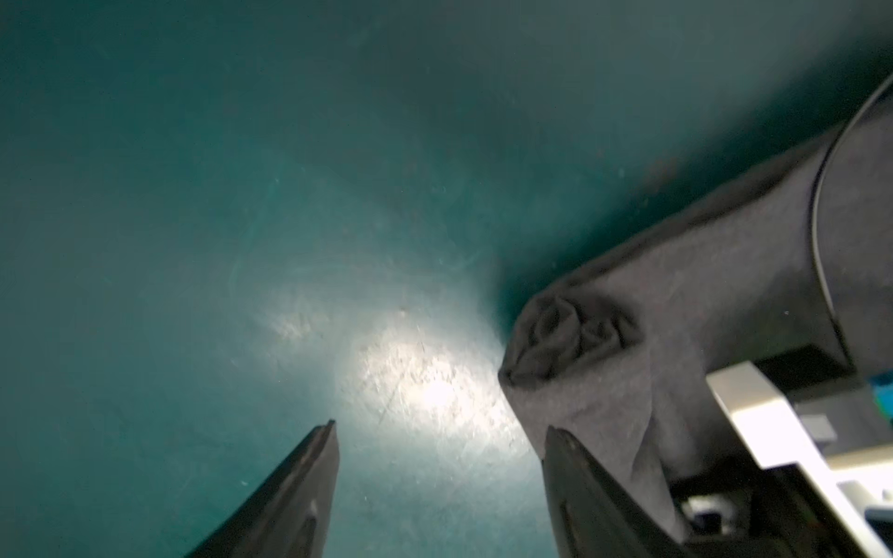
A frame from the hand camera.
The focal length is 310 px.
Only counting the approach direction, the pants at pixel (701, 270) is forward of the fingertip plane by 7.9 centimetres.
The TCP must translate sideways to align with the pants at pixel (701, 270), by 13.0 centimetres to the right.
